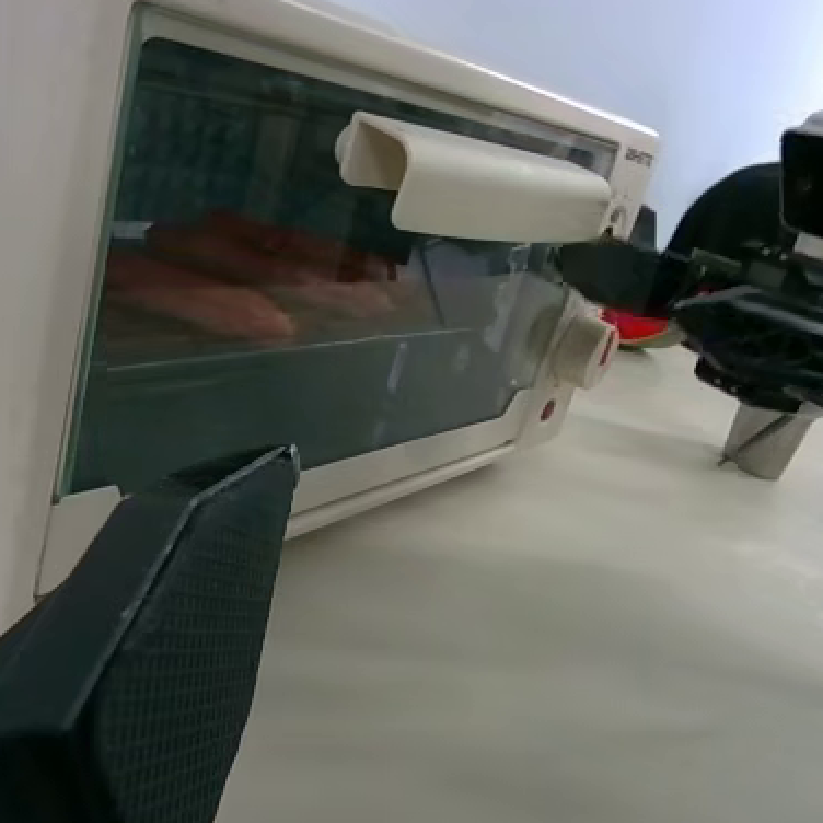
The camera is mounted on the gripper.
### What gripper opening do I need for the cream bar handle? Give it in millimetres. A rough figure will do.
30 mm

